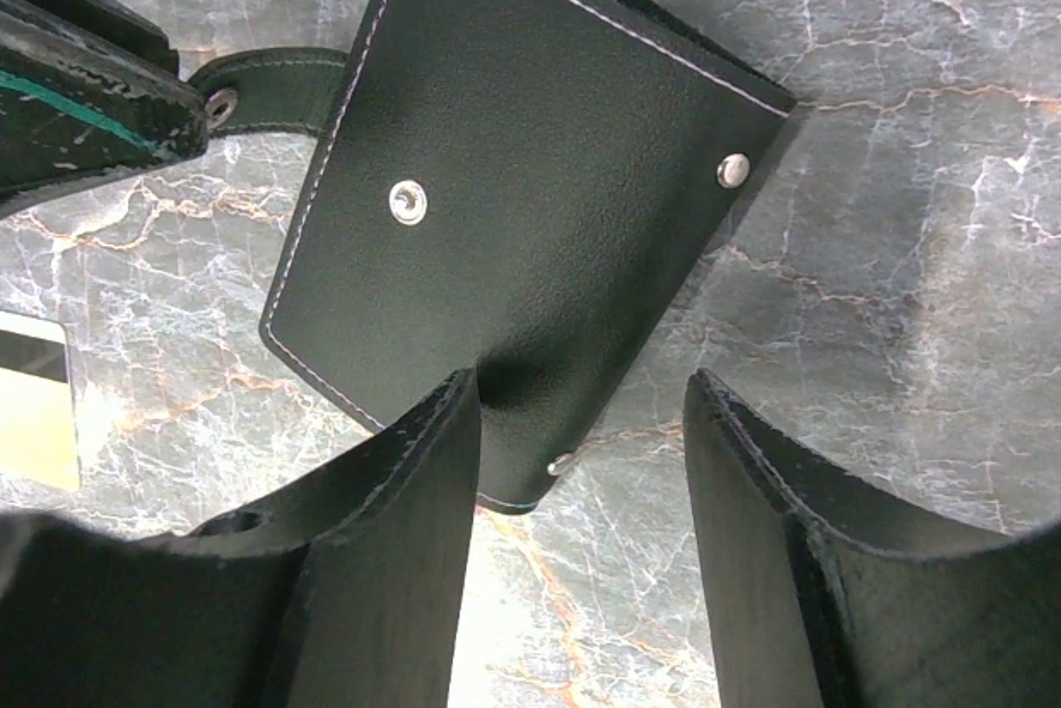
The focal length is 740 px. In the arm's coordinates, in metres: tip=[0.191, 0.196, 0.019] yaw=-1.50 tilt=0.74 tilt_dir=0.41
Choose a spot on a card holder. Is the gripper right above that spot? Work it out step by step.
Card holder: at (549, 130)
Going straight down, the gripper lands at: (581, 383)
Offset right in the image ≈ -0.004 m
Offset up in the image ≈ 0.049 m
Image right, in the arm's axes = (cos(yaw), sin(yaw)) = (cos(-1.50), sin(-1.50)) = (0.071, -0.997)
Image up, in the arm's axes = (-sin(yaw), cos(yaw)) = (0.997, 0.071)
Move = offset right * image right + offset up * image up = -0.004 * (0.071, -0.997) + 0.049 * (0.997, 0.071) = (0.049, 0.007) m
Goal = tip + move = (0.191, 0.196) + (0.049, 0.007) = (0.240, 0.203) m
Distance to move = sqrt(0.049^2 + 0.007^2) = 0.049 m
Lined up (within 0.02 m)? 0.049 >= 0.02, so no
